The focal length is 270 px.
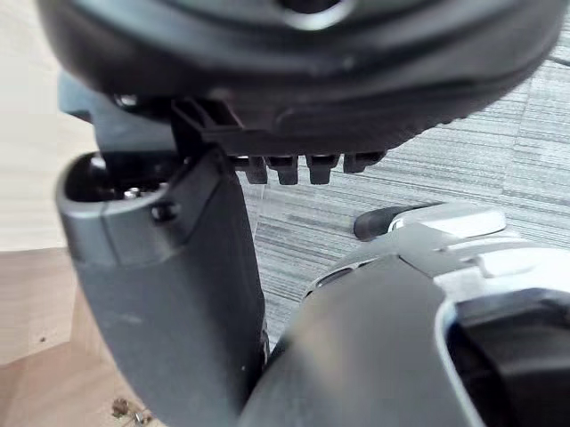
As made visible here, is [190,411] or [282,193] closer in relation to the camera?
[190,411]

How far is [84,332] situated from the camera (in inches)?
28.48

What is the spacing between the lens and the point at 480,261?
0.272 ft

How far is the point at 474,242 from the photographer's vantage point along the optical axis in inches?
3.66

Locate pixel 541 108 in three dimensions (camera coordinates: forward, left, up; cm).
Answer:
(48.5, -46.1, 20.1)

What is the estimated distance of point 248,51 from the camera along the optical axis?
0.040 m

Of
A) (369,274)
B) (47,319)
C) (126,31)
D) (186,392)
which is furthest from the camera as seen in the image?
(47,319)

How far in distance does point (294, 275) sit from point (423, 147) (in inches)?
15.38

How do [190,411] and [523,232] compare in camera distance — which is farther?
[523,232]

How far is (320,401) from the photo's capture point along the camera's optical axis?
5.7cm

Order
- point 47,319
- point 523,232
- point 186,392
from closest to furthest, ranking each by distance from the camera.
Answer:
point 186,392
point 523,232
point 47,319

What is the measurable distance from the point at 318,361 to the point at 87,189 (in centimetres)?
6.1

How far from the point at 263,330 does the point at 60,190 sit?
57 millimetres

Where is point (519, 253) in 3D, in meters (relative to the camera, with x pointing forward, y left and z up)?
(0.078, -0.067, -0.011)

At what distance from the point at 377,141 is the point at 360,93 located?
0.023 metres

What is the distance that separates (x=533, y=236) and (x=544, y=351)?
0.586 metres

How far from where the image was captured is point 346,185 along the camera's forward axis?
590 mm

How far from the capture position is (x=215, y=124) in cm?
5.6

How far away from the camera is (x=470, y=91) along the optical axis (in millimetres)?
49

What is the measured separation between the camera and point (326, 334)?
0.223ft

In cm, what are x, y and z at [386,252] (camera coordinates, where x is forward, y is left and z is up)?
(10.1, -3.6, -1.3)

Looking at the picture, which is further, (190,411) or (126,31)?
(190,411)

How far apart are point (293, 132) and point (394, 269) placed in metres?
0.055
